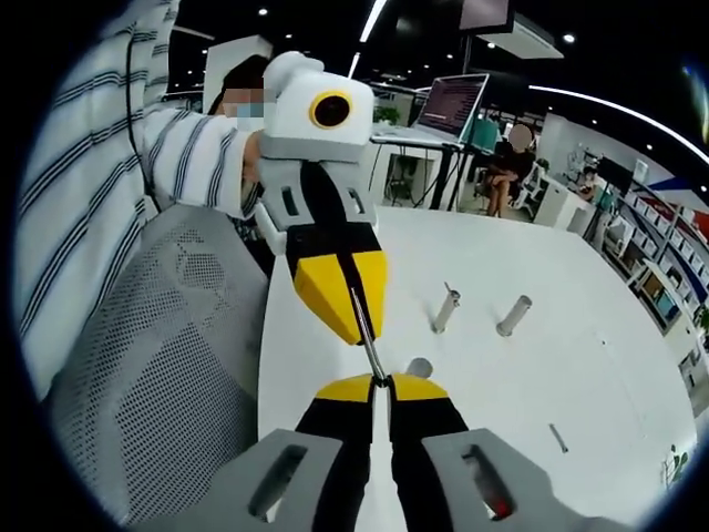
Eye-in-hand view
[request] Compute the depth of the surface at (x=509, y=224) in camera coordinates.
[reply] 24.6 inches
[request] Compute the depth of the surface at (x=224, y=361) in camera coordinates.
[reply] 8.3 inches
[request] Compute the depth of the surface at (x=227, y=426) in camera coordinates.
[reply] 6.7 inches
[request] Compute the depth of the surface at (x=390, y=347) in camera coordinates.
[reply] 10.2 inches
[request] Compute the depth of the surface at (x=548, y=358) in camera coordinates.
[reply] 10.1 inches
